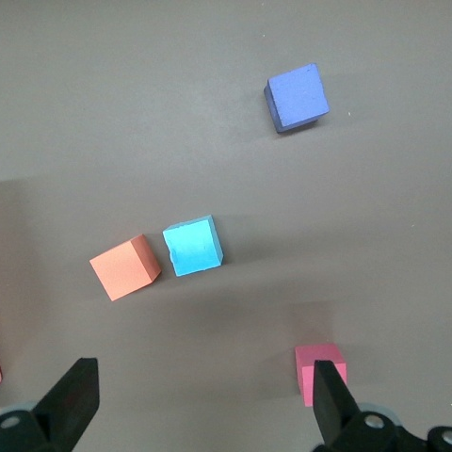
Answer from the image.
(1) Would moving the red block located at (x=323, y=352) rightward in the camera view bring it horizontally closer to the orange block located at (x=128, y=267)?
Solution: No
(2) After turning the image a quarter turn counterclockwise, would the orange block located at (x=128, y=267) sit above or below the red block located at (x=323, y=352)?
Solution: Below
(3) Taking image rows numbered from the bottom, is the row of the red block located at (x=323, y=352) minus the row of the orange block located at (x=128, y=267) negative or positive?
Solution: Negative
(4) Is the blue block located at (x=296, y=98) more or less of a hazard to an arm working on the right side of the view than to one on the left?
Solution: More
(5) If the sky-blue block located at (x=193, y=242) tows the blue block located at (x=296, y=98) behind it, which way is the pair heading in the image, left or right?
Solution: Left
